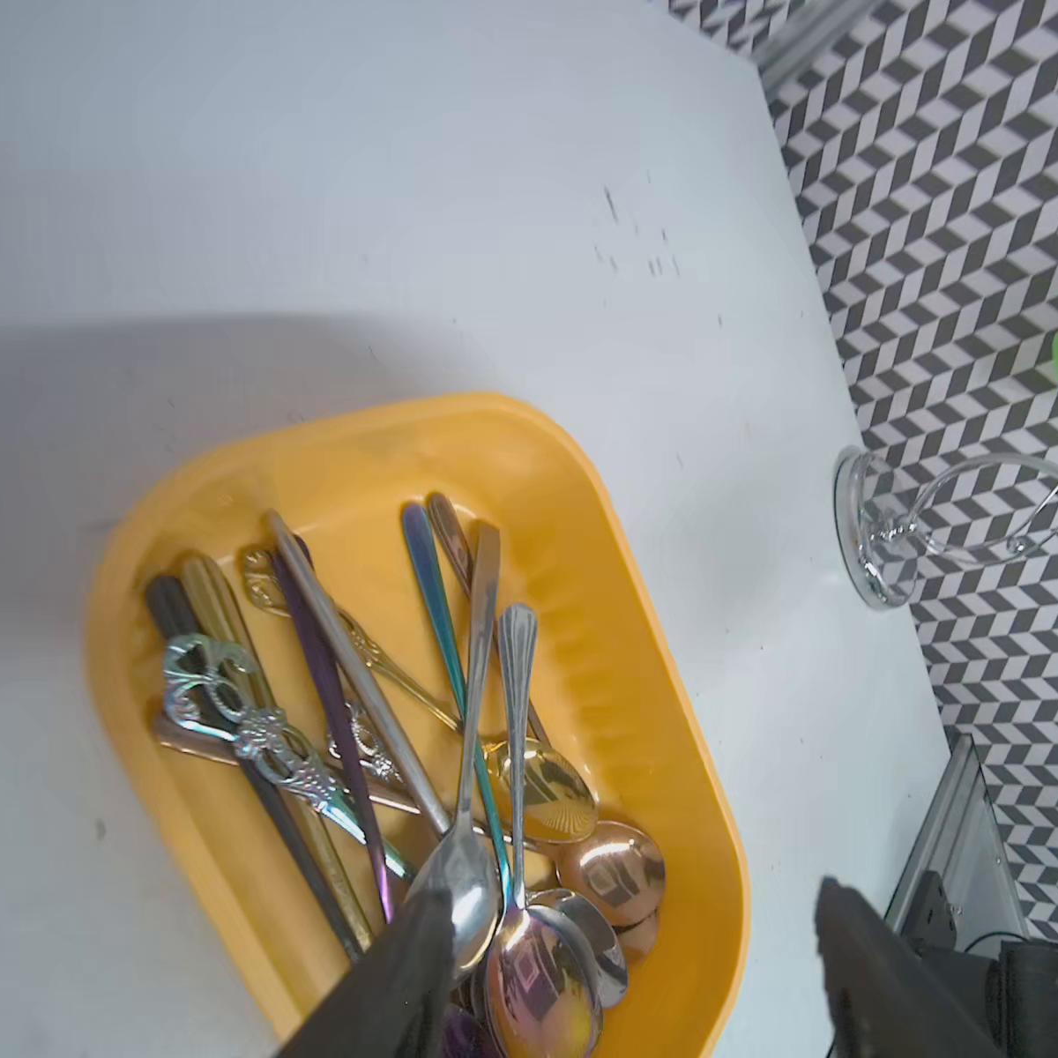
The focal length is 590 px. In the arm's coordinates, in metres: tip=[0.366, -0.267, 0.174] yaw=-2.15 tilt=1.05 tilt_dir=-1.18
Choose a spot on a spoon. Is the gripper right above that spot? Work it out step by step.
Spoon: at (478, 696)
Where the gripper would land: (293, 841)
Error right in the image: about 0.065 m
Error up in the image: about 0.050 m
Image right, in the arm's axes = (cos(yaw), sin(yaw)) = (cos(-2.15), sin(-2.15)) = (-0.547, -0.837)
Image up, in the arm's axes = (-sin(yaw), cos(yaw)) = (0.837, -0.547)
Move = error right * image right + error up * image up = 0.065 * (-0.547, -0.837) + 0.050 * (0.837, -0.547) = (0.006, -0.082) m
New position = tip + move = (0.366, -0.267) + (0.006, -0.082) = (0.372, -0.349) m
Distance to move = sqrt(0.006^2 + (-0.082)^2) = 0.082 m
Lined up (within 0.02 m)? 0.082 >= 0.02, so no
